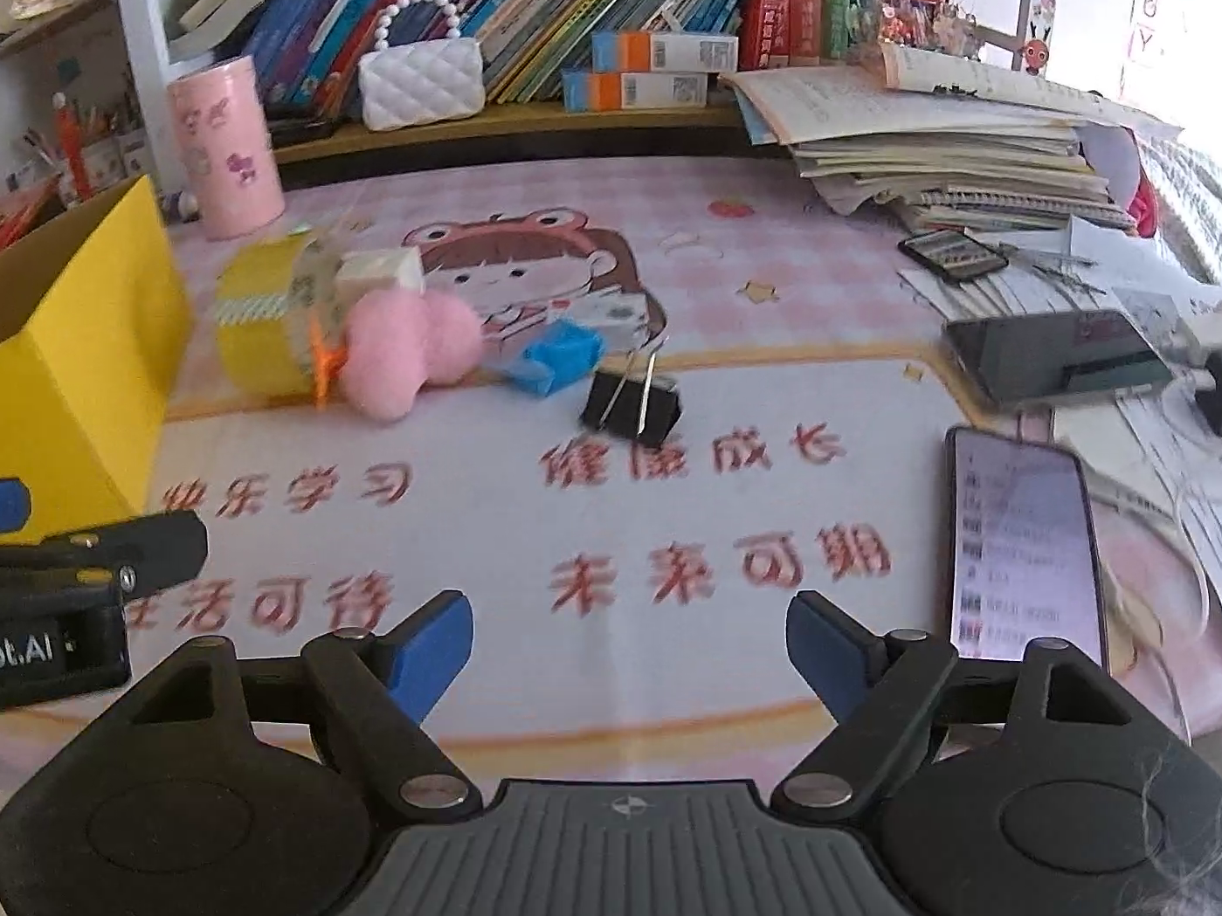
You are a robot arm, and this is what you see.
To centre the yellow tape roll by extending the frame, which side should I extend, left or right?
left
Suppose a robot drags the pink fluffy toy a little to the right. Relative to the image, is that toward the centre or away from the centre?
toward the centre
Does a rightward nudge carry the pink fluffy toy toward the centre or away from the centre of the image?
toward the centre
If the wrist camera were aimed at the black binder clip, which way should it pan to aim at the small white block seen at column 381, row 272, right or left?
left
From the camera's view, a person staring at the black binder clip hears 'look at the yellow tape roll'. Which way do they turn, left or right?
left
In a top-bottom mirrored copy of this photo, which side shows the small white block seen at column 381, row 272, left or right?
left
